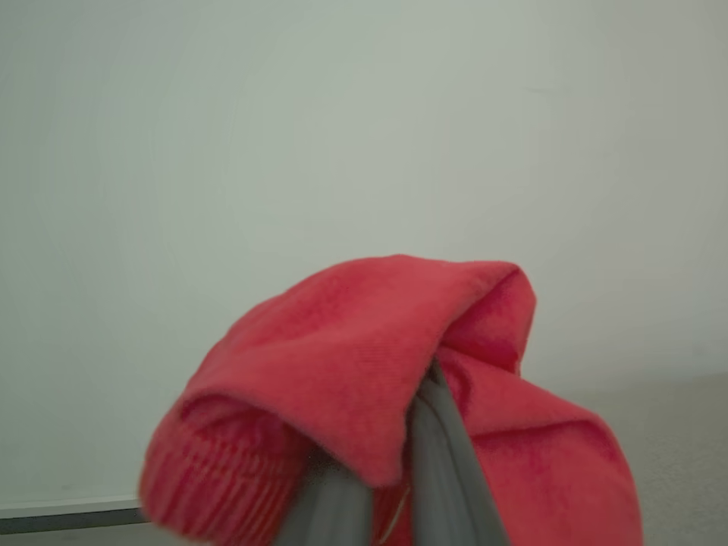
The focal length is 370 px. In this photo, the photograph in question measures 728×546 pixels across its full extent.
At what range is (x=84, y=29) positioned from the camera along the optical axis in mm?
593

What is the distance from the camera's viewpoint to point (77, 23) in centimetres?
59.1

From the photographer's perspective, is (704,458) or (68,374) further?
(68,374)

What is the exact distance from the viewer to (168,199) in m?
0.650

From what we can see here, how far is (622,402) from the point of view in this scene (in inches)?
18.53

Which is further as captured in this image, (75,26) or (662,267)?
(662,267)

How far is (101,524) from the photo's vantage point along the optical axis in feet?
2.450

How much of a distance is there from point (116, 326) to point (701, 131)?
116.0 cm

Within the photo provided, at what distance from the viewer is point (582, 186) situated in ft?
2.253

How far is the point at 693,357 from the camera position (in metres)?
0.775

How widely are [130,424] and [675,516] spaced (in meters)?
0.842

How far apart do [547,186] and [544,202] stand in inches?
1.15

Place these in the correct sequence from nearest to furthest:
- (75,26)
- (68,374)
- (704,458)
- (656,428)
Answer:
(704,458) → (656,428) → (75,26) → (68,374)

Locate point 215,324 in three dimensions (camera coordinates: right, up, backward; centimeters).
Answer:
(-26.8, -9.4, -69.5)

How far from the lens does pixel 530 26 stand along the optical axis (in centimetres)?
63.2

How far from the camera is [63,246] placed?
65.2cm

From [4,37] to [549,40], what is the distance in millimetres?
854

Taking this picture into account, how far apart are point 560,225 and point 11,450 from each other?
1130 mm

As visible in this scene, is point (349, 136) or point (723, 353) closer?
point (349, 136)

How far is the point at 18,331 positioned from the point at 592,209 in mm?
1066

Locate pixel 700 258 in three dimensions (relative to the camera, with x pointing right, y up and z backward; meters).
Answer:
(0.723, 0.034, -0.728)

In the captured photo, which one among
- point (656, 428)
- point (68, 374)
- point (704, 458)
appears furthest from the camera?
point (68, 374)

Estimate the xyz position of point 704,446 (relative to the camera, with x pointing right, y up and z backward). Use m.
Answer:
(0.380, -0.193, -0.358)
